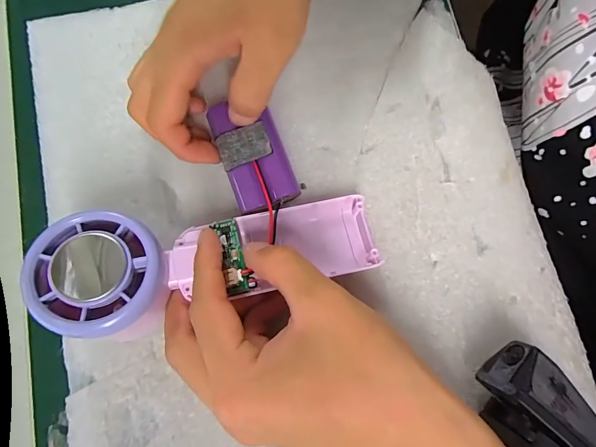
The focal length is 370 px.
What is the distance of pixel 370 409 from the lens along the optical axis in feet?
0.463

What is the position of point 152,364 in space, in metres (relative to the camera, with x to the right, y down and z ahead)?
(-0.080, 0.077, 0.206)

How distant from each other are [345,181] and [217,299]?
11.0cm

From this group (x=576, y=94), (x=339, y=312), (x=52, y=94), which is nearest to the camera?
(x=339, y=312)

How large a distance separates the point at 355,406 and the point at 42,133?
0.237 m

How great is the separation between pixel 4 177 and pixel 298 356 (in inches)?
8.95

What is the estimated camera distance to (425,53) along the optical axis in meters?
0.239

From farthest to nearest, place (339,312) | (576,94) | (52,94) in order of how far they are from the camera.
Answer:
(52,94)
(576,94)
(339,312)

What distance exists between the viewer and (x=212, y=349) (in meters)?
0.148

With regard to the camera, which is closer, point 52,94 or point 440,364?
point 440,364

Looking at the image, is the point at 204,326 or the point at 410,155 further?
the point at 410,155

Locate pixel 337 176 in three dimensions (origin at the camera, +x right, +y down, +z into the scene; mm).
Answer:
(24, -28, 228)

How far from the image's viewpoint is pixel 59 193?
226 mm

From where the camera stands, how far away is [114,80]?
0.784 feet

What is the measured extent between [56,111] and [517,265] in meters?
0.291

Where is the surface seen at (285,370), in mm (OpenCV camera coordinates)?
(-5, 55, 140)

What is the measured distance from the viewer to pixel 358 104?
0.767 feet

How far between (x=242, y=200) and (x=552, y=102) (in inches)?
7.06

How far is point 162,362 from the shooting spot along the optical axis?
20.8 cm

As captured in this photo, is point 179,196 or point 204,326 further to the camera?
point 179,196

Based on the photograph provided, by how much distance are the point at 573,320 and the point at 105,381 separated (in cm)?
26.0

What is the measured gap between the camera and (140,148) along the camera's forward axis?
0.758 ft

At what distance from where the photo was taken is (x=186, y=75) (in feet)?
0.599
